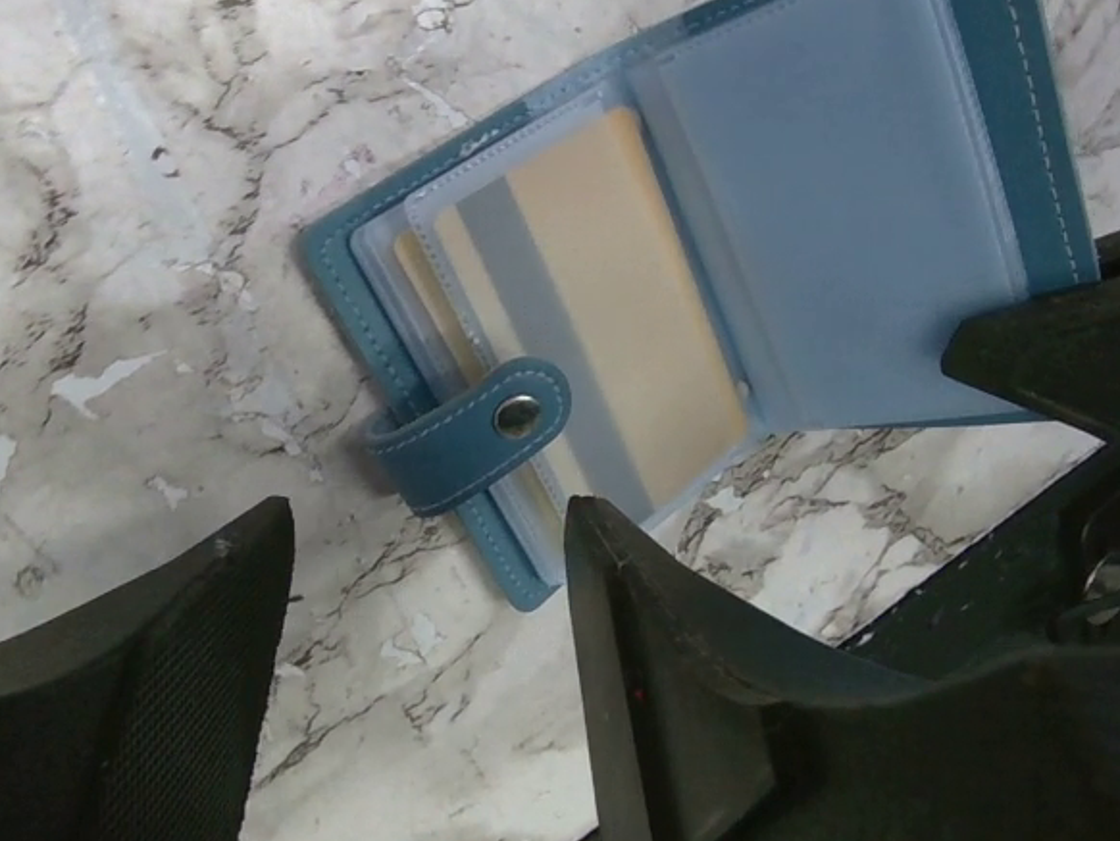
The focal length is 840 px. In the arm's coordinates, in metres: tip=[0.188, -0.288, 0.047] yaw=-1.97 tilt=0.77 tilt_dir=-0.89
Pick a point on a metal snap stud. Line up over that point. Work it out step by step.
Metal snap stud: pixel (520, 408)
Spot straight below the gripper: (388, 482)
Gap right in the image ≈ 0.025 m
Gap up in the image ≈ 0.015 m
Image right, in the arm's axes = (cos(yaw), sin(yaw)) = (cos(-1.97), sin(-1.97)) = (-0.389, -0.921)
Image up, in the arm's axes = (-sin(yaw), cos(yaw)) = (0.921, -0.389)
Move = gap right × image right + gap up × image up = 0.025 × (-0.389, -0.921) + 0.015 × (0.921, -0.389) = (0.004, -0.029) m
New position = tip + move = (0.188, -0.288) + (0.004, -0.029) = (0.192, -0.317) m
Distance to move = √(0.004² + (-0.029)²) = 0.029 m
Already lined up (within 0.02 m)? 0.029 ≥ 0.02, so no
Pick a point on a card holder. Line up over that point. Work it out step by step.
Card holder: pixel (714, 235)
Spot straight below the gripper: (388, 482)
Gap right in the image ≈ 0.075 m
Gap up in the image ≈ 0.048 m
Image right, in the arm's axes = (cos(yaw), sin(yaw)) = (cos(-1.97), sin(-1.97)) = (-0.389, -0.921)
Image up, in the arm's axes = (-sin(yaw), cos(yaw)) = (0.921, -0.389)
Move = gap right × image right + gap up × image up = 0.075 × (-0.389, -0.921) + 0.048 × (0.921, -0.389) = (0.015, -0.088) m
New position = tip + move = (0.188, -0.288) + (0.015, -0.088) = (0.203, -0.376) m
Distance to move = √(0.015² + (-0.088)²) = 0.089 m
Already lined up (within 0.02 m)? 0.089 ≥ 0.02, so no
